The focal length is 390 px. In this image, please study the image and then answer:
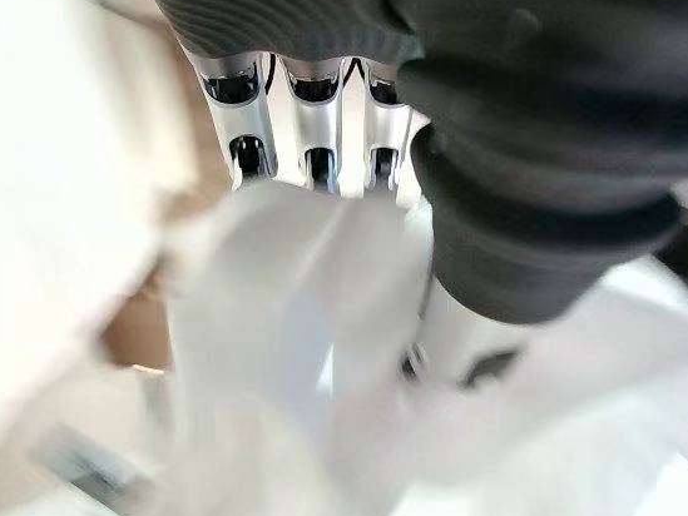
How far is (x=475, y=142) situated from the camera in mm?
62

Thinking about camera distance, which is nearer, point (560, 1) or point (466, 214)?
point (560, 1)

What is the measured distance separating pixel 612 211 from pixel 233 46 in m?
0.083

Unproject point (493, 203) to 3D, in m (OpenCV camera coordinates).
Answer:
(0.027, -0.010, 0.071)

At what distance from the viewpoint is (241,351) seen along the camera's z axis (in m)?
0.145

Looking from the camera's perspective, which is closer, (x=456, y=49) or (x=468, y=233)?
(x=456, y=49)

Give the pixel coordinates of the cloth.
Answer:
(287, 367)

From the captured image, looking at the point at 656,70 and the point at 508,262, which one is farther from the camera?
the point at 508,262

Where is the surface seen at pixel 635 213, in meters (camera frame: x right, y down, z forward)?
(0.050, -0.008, 0.067)

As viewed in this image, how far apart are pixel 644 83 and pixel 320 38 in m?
0.053

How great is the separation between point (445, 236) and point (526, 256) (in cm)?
2.1

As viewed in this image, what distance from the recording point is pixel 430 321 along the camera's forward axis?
0.143 meters

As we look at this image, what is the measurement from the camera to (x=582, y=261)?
7.0cm

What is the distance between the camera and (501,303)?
0.098 m

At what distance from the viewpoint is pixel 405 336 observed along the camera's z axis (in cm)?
14.9

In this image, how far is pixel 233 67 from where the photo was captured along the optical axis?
0.345ft

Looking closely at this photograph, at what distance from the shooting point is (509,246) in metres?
0.072
